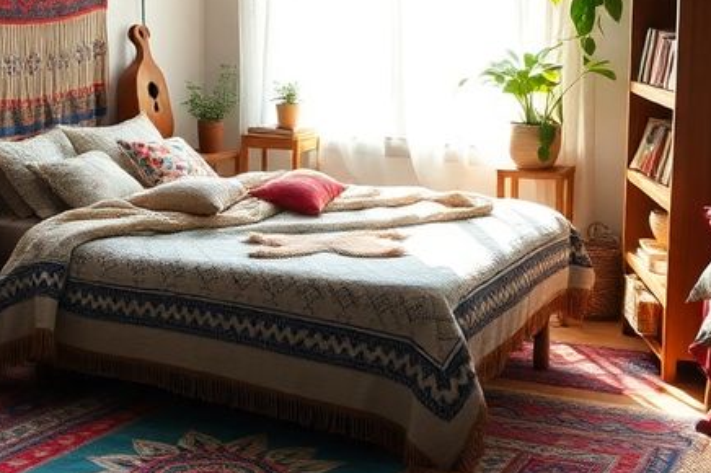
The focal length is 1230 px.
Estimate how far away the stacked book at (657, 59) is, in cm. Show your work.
Edges: (656, 28), (656, 88)
Physical size ≈ 23.9 cm
Apparent size = 88 − 28 = 60 px
Depth = focal length × physical size ÷ apparent size = 1230 × 23.9 ÷ 60 = 489.9 cm
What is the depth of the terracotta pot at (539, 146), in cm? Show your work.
Edges: (508, 146), (562, 146)
Physical size ≈ 24.9 cm
Apparent size = 562 − 508 = 54 px
Depth = focal length × physical size ÷ apparent size = 1230 × 24.9 ÷ 54 = 567.2 cm
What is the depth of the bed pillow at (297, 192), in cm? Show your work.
Edges: (249, 192), (345, 188)
Physical size ≈ 38.7 cm
Apparent size = √((345 − 249)² + (192 − 188)²) = 96 px
Depth = focal length × physical size ÷ apparent size = 1230 × 38.7 ÷ 96 = 495.8 cm
